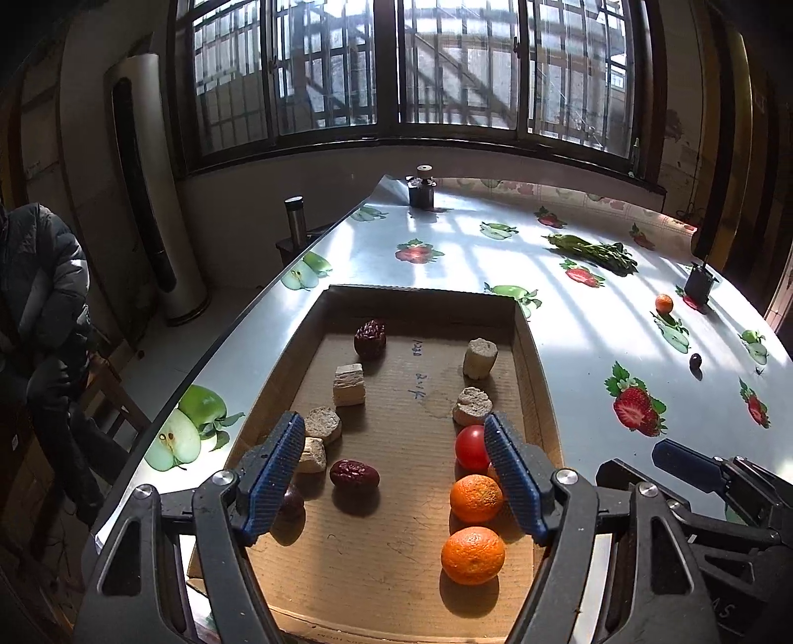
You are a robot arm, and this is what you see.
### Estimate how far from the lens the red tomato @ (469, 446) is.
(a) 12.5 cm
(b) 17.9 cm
(b)

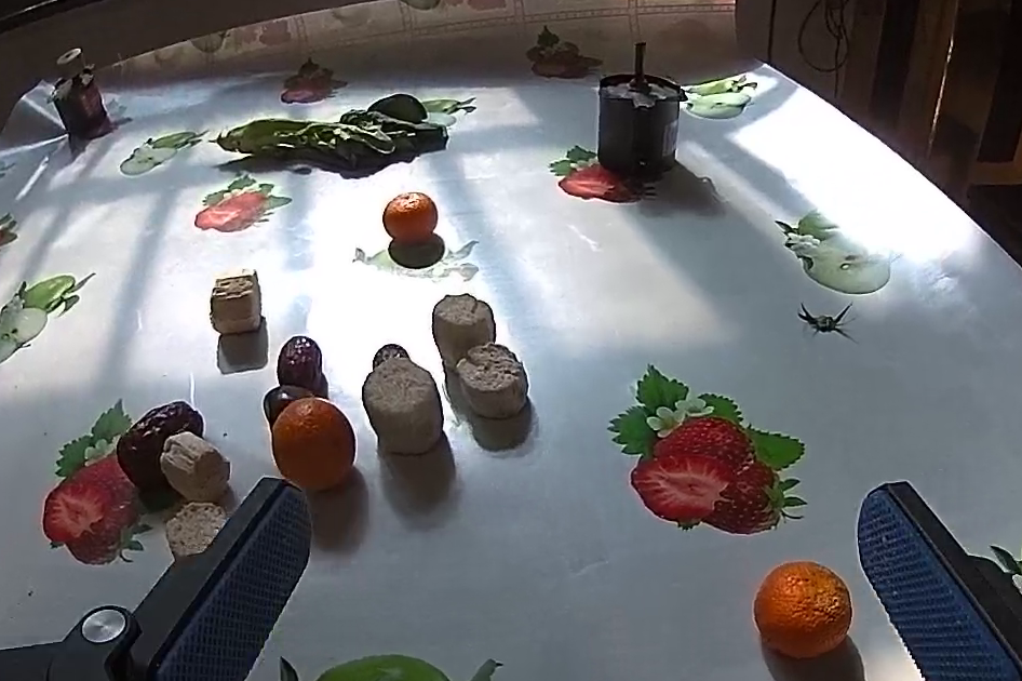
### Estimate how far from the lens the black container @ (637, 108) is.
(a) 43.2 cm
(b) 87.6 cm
(a)

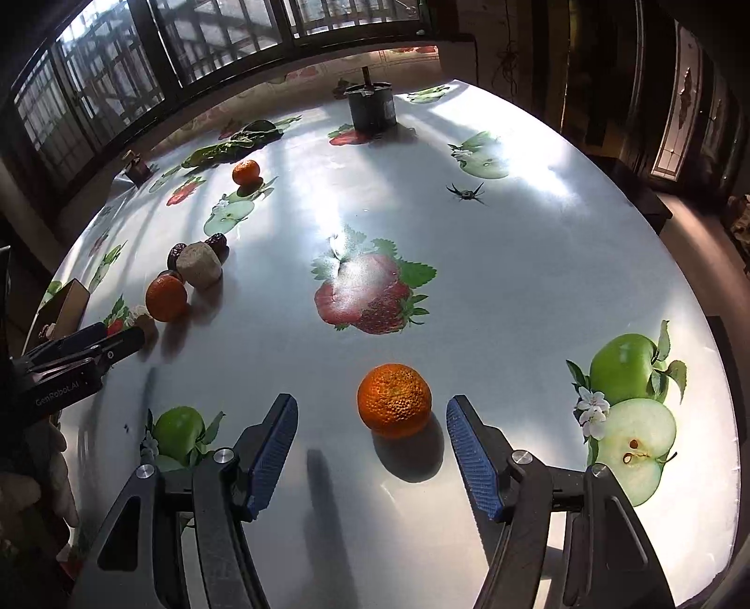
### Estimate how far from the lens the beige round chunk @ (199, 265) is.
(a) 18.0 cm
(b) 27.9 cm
(a)

